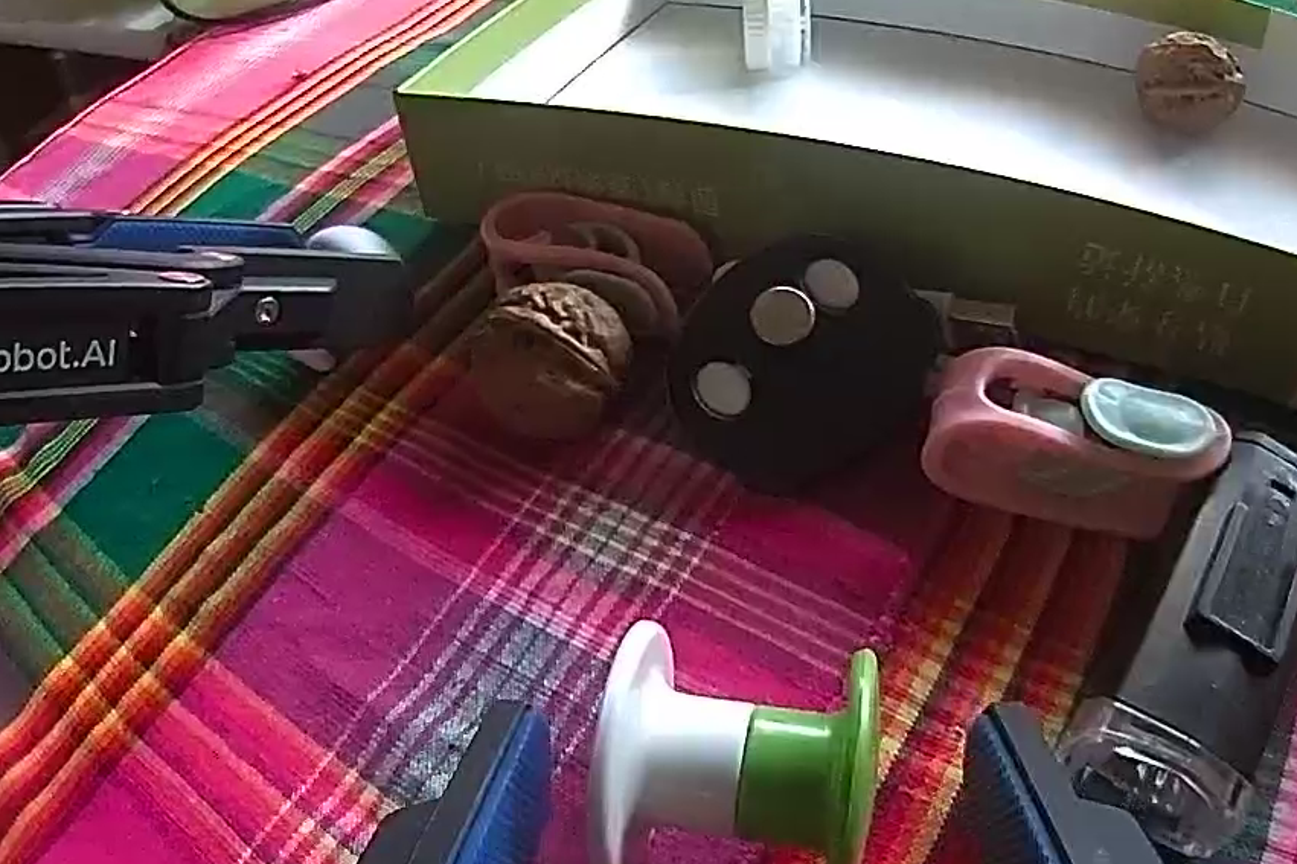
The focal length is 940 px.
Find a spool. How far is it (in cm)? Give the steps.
Position in the image: (742, 776)
Endpoints: (592, 739), (876, 786)
Size in pixels = sqrt((876 - 592)**2 + (786 - 739)**2) = 288 px
Physical size ~ 3.1 cm
Depth = focal length * physical size / size in pixels = 940 * 3.1 / 288 = 10.1 cm
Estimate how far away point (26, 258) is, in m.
0.10
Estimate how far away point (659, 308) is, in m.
0.17
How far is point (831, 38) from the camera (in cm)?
27.1
